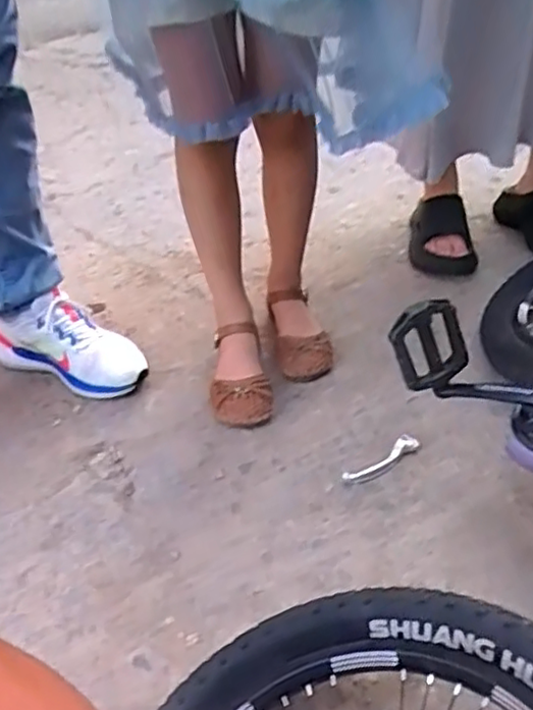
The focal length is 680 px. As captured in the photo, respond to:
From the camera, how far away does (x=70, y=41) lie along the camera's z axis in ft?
7.763

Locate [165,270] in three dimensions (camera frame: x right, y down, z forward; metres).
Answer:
(-0.188, -0.157, 1.263)

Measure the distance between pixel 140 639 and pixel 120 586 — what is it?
2.66 inches

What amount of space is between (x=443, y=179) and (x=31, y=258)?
723 millimetres

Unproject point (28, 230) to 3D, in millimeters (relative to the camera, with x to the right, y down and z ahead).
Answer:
(-334, -174, 954)

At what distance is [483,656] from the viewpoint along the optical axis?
0.496 m

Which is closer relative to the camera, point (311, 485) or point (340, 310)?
point (311, 485)

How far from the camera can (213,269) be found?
35.24 inches

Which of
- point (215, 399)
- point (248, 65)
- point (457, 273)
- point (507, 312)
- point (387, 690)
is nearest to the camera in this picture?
point (387, 690)

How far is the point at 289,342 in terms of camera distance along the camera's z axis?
100.7 centimetres

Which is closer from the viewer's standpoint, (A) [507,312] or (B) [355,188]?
(A) [507,312]

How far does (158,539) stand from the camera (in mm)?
781

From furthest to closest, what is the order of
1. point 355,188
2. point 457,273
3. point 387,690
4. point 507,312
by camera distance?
point 355,188 → point 457,273 → point 507,312 → point 387,690

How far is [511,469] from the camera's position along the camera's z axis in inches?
32.43

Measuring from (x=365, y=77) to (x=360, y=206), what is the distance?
2.098 ft

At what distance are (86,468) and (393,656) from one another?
491 millimetres

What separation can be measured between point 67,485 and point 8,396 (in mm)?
232

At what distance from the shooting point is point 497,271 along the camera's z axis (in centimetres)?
121.0

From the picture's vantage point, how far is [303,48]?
68.1 cm

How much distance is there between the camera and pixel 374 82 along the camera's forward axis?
768 millimetres

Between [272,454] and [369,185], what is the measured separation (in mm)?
829

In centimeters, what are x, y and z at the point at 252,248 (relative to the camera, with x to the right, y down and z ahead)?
(-2.6, -19.9, 125.6)

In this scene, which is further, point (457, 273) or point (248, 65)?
point (457, 273)
